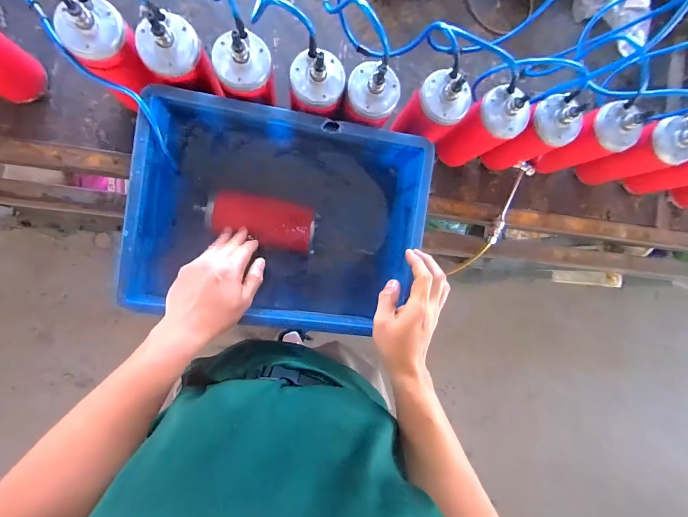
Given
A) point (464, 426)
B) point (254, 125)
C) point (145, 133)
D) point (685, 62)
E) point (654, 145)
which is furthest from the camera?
point (464, 426)

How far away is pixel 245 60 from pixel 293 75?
62mm

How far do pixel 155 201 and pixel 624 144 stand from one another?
699 millimetres

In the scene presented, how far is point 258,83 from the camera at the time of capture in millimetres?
436

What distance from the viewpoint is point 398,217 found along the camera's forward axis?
537 mm

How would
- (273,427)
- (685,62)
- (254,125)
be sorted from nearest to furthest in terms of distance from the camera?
(273,427), (254,125), (685,62)

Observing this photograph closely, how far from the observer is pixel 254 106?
45.3 cm

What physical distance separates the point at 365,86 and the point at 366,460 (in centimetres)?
43.7

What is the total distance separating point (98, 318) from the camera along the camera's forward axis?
129.3 cm

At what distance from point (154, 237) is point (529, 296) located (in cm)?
186.2

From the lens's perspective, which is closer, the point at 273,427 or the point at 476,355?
the point at 273,427

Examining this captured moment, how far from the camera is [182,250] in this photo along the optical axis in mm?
527

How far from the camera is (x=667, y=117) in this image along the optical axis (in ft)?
1.741

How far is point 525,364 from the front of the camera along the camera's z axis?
1.860m

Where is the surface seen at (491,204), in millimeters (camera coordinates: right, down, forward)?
(292, -107, 659)

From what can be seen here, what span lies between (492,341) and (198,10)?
206.5cm

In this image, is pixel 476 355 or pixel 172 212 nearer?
pixel 172 212

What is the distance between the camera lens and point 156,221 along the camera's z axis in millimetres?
485

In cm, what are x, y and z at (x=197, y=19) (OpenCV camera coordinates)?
(-25.3, -41.2, 57.5)

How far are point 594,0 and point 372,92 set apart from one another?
0.586 m

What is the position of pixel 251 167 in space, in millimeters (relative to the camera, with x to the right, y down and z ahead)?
(-150, -147, 541)

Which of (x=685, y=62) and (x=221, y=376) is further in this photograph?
(x=685, y=62)

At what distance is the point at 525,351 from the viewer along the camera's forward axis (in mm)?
1863
